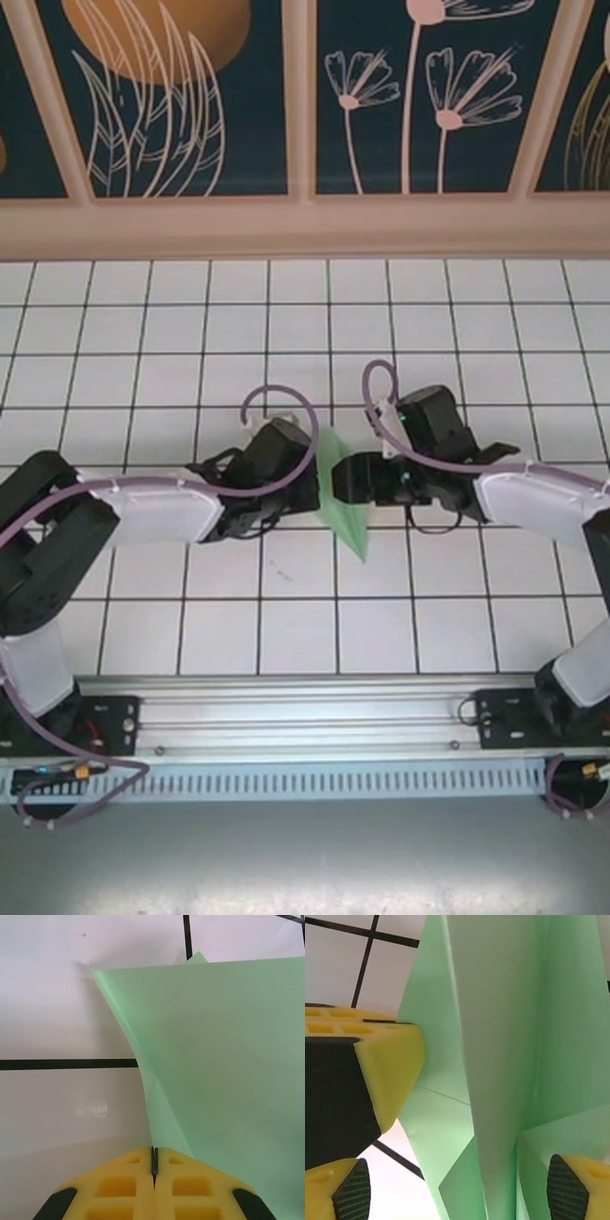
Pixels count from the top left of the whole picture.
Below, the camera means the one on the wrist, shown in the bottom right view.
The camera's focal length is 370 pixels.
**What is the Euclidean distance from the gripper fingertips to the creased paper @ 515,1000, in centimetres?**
Measured from the fingertips, the creased paper @ 515,1000 is 5.9 cm away.

